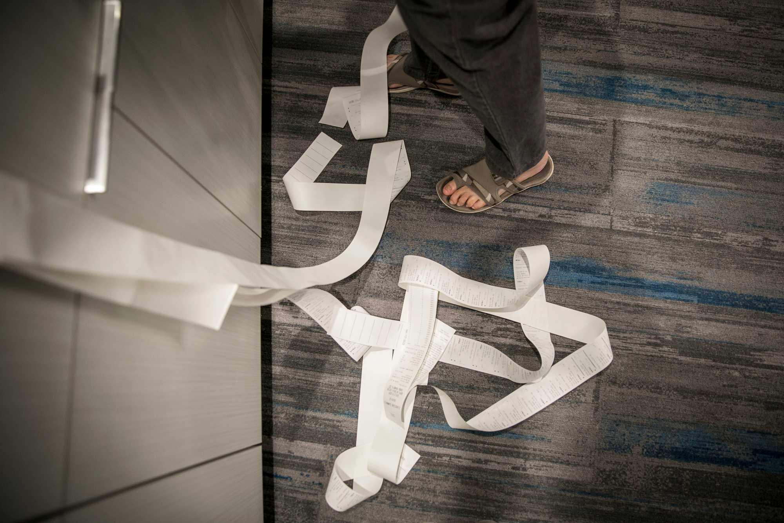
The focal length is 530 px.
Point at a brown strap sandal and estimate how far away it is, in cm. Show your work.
Position in the image: (490, 183)
Edge pixels: (436, 192), (552, 175)
Apparent size = √((552 − 436)² + (192 − 175)²) = 117 px
Actual size ≈ 25.0 cm
Distance = focal length × actual size ÷ apparent size = 530 × 25.0 ÷ 117 = 113.2 cm
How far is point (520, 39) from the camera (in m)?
0.727
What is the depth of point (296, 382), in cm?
109.6
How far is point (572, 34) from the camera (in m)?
1.239
